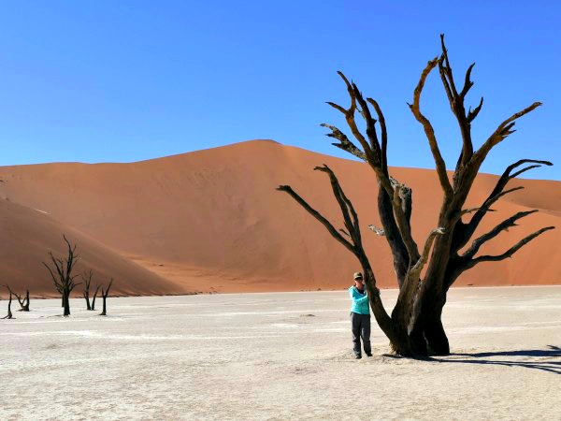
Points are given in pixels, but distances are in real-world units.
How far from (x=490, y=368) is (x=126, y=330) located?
10.6 m

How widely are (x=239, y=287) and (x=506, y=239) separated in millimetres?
26700

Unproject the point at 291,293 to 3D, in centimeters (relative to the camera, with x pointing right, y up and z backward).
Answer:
(76, -583, -5150)

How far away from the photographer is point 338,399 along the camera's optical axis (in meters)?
7.52

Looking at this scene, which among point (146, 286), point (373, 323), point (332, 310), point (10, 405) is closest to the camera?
point (10, 405)

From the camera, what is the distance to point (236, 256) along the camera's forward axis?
66812mm

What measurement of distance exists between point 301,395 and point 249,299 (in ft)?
107

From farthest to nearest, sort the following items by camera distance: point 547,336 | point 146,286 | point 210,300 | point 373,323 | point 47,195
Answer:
point 47,195 → point 146,286 → point 210,300 → point 373,323 → point 547,336

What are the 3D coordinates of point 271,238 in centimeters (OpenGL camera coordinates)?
(-85, -264, -6988)

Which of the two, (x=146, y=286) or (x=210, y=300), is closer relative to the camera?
(x=210, y=300)

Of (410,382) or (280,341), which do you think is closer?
(410,382)

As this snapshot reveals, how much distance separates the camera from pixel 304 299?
38.6 meters

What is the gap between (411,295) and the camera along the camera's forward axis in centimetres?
1064

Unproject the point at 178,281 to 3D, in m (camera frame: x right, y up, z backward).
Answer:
(-8.15, -5.62, -58.12)

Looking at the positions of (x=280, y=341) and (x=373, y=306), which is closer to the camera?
(x=373, y=306)

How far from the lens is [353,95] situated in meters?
10.7

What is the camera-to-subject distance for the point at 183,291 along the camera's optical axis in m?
52.2

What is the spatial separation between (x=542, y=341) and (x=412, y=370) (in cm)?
470

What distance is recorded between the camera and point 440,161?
10289 millimetres

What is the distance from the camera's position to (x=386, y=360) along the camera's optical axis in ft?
34.2

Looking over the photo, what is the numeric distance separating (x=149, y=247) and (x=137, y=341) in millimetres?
54055

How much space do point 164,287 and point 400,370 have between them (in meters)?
42.9

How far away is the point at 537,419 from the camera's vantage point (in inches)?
248
